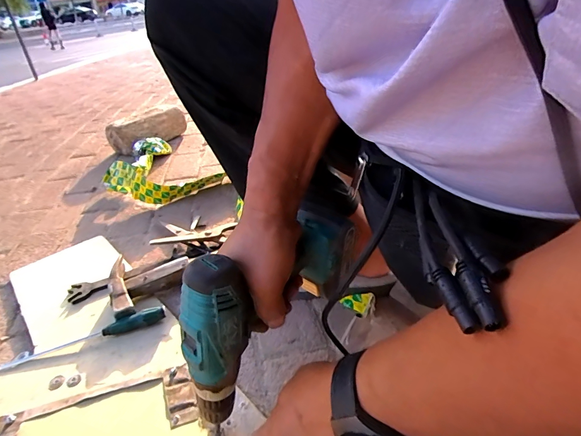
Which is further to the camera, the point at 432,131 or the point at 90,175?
the point at 90,175

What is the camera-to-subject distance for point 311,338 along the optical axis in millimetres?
523

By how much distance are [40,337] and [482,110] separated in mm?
632

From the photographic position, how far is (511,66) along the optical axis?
162 millimetres

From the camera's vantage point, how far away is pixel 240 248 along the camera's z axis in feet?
1.03

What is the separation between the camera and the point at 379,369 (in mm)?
224

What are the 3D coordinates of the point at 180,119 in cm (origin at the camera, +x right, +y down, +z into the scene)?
(-42.1, -37.2, 130.5)

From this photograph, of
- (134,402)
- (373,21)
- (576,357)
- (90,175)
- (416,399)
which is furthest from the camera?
(90,175)

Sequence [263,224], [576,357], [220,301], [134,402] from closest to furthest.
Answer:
[576,357] → [220,301] → [263,224] → [134,402]

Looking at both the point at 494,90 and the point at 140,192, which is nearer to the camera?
the point at 494,90

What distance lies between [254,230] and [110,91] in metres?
2.24

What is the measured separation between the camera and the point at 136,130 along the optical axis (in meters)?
1.15

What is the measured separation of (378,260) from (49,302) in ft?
1.83

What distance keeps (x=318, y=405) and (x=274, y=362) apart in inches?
8.25

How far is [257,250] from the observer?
1.018 feet

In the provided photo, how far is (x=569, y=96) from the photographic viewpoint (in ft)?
0.41

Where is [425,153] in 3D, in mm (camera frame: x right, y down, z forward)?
(76, -37, 207)

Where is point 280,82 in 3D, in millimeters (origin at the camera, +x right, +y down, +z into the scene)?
(-11, -122, 320)

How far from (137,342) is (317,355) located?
264mm

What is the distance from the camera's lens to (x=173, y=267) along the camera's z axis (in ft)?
1.95

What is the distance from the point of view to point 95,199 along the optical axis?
36.26 inches

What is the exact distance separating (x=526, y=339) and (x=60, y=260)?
0.78 m

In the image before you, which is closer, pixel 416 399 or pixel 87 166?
pixel 416 399
